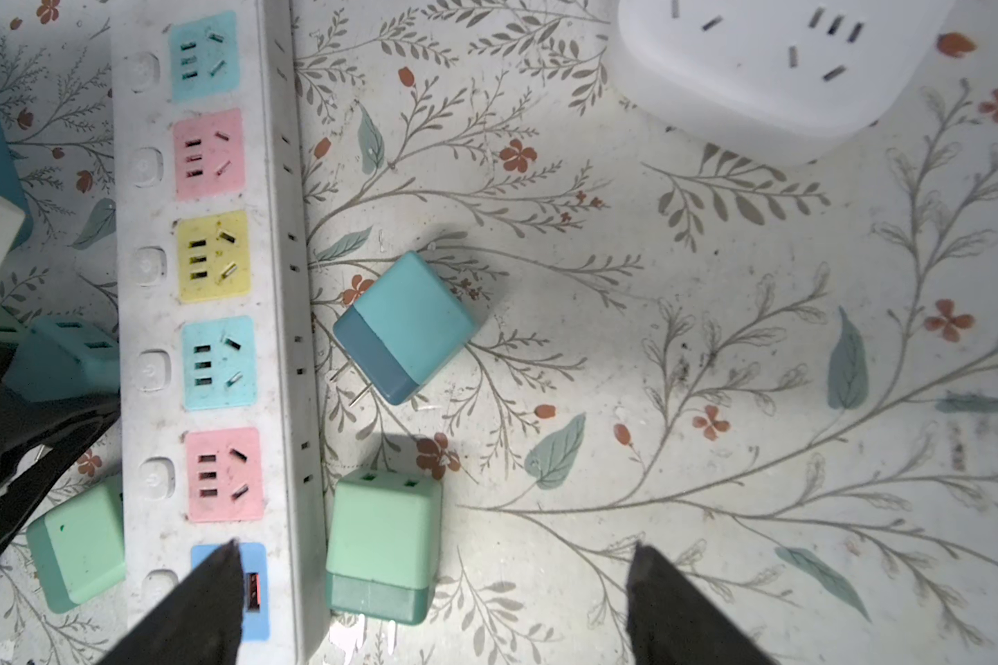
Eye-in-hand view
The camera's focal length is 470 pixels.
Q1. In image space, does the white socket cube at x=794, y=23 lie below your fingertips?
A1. no

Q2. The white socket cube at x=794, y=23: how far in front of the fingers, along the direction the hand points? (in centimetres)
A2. 11.9 cm

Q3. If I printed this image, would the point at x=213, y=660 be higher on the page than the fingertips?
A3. no

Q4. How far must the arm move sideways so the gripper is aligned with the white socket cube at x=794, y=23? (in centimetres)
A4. right 12.4 cm

